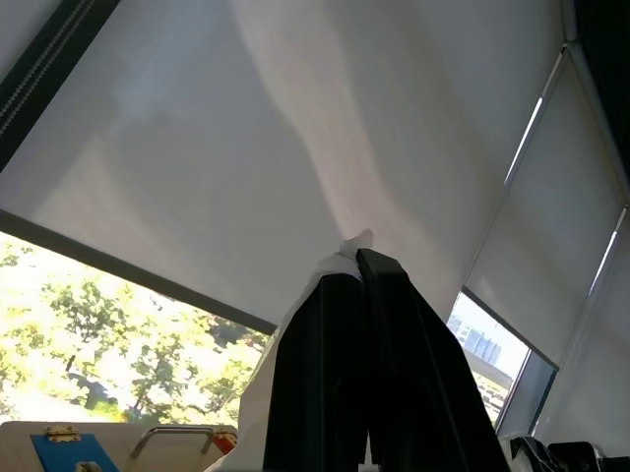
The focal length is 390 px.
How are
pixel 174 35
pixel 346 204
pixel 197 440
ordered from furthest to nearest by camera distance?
pixel 346 204, pixel 174 35, pixel 197 440

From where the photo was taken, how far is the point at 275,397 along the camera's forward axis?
6.3cm

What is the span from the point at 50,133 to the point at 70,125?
0.031 m

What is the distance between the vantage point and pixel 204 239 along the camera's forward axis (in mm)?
795

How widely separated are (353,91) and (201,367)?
782mm

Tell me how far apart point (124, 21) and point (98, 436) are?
0.622m

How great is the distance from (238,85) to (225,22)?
0.117m

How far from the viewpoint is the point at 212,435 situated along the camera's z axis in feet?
1.636

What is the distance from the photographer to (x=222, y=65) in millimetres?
755

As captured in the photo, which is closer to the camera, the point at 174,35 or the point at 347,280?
the point at 347,280

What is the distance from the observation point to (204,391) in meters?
0.959

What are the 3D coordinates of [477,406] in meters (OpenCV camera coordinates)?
(0.026, 0.026, 0.060)

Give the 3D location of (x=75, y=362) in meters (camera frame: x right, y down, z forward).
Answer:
(-0.487, 0.252, 0.778)

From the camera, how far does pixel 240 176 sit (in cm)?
82.2

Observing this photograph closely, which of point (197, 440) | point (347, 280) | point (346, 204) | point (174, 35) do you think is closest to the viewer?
point (347, 280)

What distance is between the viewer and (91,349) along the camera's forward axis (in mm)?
789

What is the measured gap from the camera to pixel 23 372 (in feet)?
2.389

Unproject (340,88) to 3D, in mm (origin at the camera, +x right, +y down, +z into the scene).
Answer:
(62, -368, 947)

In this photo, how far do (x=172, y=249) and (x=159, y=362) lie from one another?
29.8 centimetres

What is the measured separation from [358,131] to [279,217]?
325 millimetres

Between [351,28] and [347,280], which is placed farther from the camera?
[351,28]

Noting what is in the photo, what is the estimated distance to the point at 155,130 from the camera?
69.4 centimetres

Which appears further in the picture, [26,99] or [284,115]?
[284,115]
